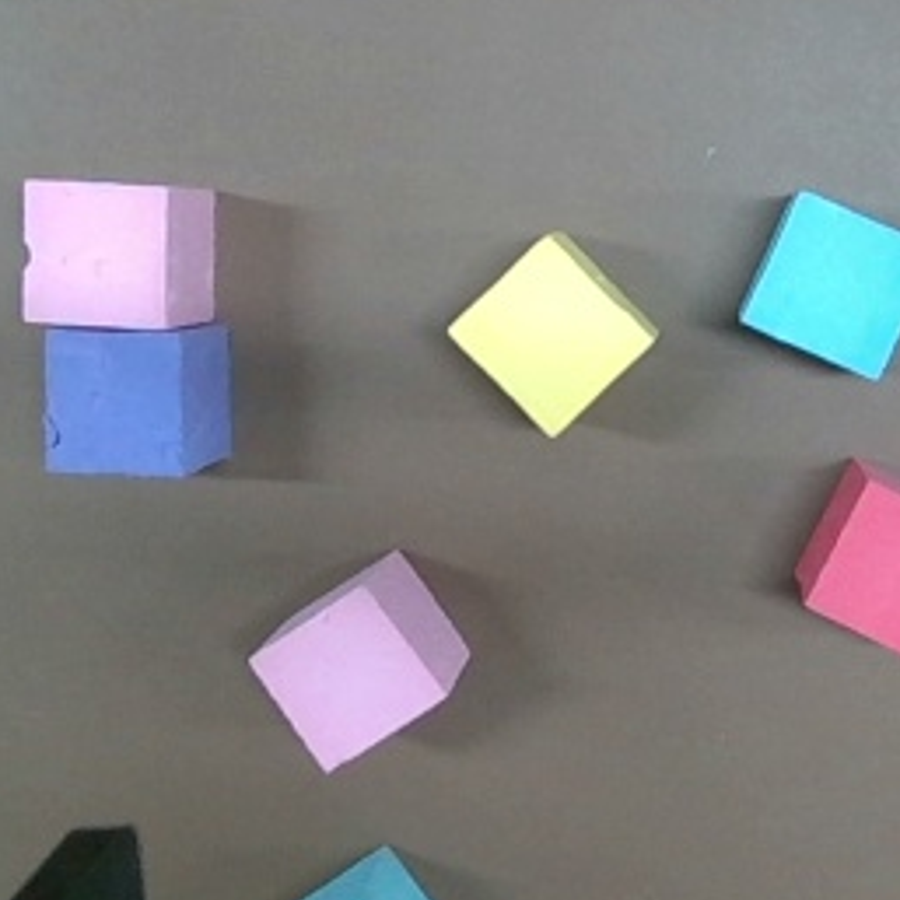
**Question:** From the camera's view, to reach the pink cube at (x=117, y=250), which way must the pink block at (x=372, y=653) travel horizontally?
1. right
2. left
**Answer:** 2. left

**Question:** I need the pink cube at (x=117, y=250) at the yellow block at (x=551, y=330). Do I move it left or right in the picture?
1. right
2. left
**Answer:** 1. right

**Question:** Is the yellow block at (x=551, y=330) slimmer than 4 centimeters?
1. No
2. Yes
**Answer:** 1. No

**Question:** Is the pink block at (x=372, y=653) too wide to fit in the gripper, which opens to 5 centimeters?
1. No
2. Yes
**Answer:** 2. Yes

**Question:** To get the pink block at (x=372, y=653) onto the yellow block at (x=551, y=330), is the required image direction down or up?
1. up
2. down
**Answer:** 1. up

